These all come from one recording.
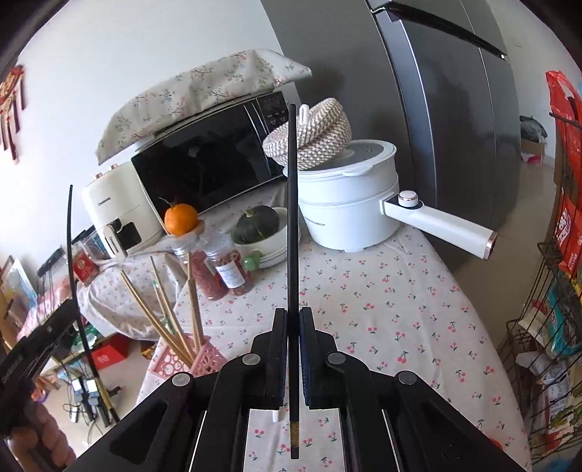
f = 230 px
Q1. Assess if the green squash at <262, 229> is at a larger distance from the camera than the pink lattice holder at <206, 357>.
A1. yes

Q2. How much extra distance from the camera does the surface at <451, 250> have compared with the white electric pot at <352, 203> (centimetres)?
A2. The surface at <451, 250> is farther from the camera than the white electric pot at <352, 203> by 19.2 centimeters.

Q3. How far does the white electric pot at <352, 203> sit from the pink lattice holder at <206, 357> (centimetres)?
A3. The real-world distance between the pink lattice holder at <206, 357> and the white electric pot at <352, 203> is approximately 32.8 centimeters.

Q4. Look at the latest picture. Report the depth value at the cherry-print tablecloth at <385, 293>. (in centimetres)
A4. Looking through the camera, the cherry-print tablecloth at <385, 293> is about 34.4 centimeters away.

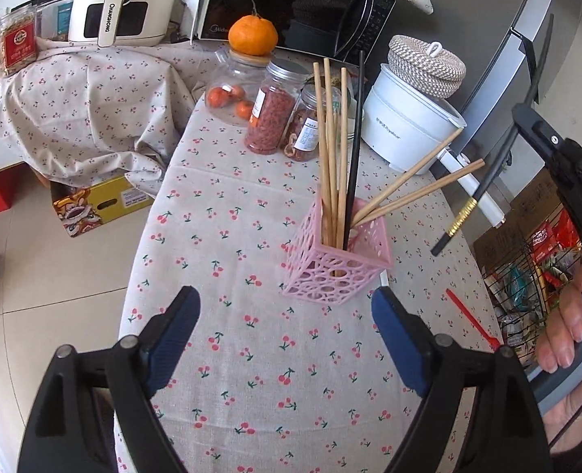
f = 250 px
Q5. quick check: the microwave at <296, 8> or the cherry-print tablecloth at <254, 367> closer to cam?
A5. Of the microwave at <296, 8> and the cherry-print tablecloth at <254, 367>, the shallower in depth is the cherry-print tablecloth.

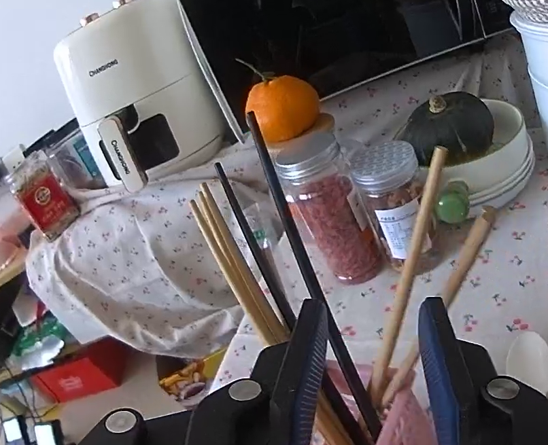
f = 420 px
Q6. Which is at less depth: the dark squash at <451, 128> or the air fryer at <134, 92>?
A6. Looking at the dark squash at <451, 128> and the air fryer at <134, 92>, the camera sits closer to the dark squash.

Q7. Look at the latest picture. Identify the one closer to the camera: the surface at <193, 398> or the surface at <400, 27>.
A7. The nearer to the camera, of the surface at <193, 398> and the surface at <400, 27>, is the surface at <400, 27>.

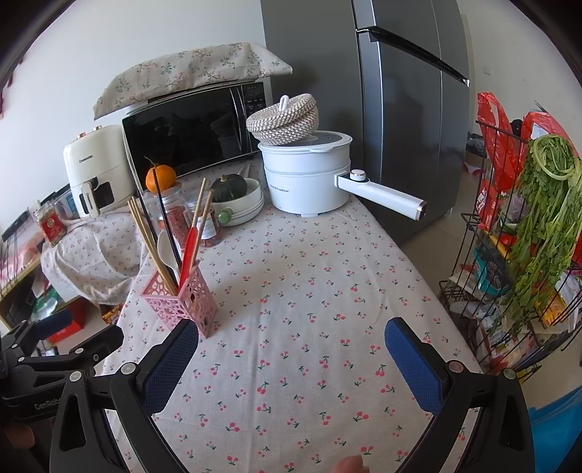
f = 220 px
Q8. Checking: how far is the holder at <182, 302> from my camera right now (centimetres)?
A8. The distance between the lens and the holder at <182, 302> is 25.6 centimeters.

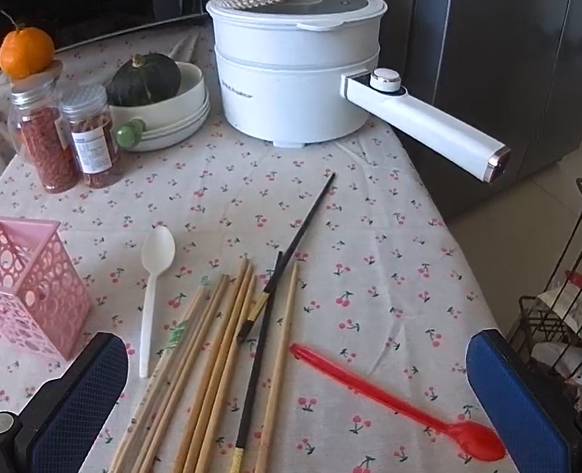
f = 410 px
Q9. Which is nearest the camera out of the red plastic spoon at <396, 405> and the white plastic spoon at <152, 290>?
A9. For the red plastic spoon at <396, 405> versus the white plastic spoon at <152, 290>, closer to the camera is the red plastic spoon.

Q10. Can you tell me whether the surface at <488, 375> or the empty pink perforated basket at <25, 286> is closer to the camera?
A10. Checking the surface at <488, 375> against the empty pink perforated basket at <25, 286>, the one with less depth is the surface at <488, 375>.

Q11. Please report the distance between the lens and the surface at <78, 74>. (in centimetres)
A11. The range from the camera to the surface at <78, 74> is 59.7 centimeters.

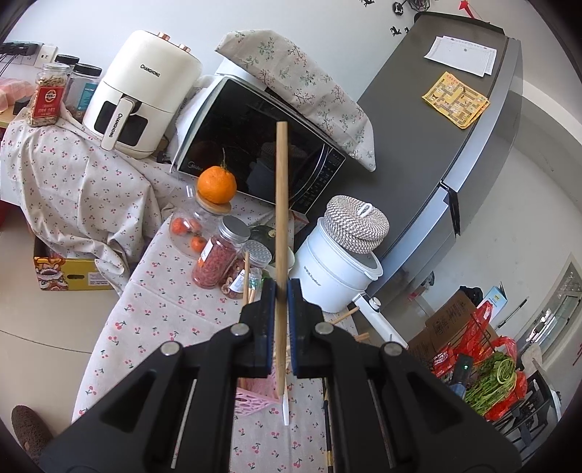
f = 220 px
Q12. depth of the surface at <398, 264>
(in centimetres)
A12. In camera coordinates, the surface at <398, 264> has a depth of 67.4 centimeters.

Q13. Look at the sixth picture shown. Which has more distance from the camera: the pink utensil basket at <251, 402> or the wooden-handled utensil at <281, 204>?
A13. Between the wooden-handled utensil at <281, 204> and the pink utensil basket at <251, 402>, the one lying at greater depth is the pink utensil basket.

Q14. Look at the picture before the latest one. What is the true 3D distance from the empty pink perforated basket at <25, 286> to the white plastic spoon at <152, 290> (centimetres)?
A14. The real-world distance between the empty pink perforated basket at <25, 286> and the white plastic spoon at <152, 290> is approximately 12.1 centimeters.

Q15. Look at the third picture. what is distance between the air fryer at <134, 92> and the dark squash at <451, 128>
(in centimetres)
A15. Going straight from the air fryer at <134, 92> to the dark squash at <451, 128> covers 45.5 centimeters.

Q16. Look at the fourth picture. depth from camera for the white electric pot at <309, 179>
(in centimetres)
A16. The white electric pot at <309, 179> appears at a camera distance of 47.4 centimeters.

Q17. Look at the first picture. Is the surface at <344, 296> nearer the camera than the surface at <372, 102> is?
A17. yes

